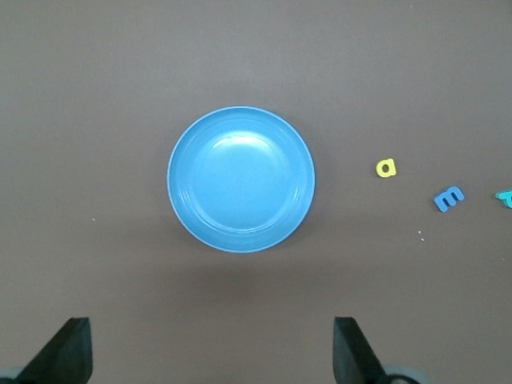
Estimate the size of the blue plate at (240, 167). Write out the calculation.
Actual size ≈ 19.7 cm
Edge pixels: (168, 179), (314, 179)
Size in pixels = 314 - 168 = 146 px
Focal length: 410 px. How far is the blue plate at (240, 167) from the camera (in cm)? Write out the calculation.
Depth = focal length · actual size / size in pixels = 410 · 19.7 / 146 = 55.3 cm
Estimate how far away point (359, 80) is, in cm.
55.8
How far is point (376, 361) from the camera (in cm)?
11.8
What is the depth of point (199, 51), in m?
0.562
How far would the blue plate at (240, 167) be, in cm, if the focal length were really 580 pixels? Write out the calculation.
Depth = focal length · actual size / size in pixels = 580 · 19.7 / 146 = 78.3 cm
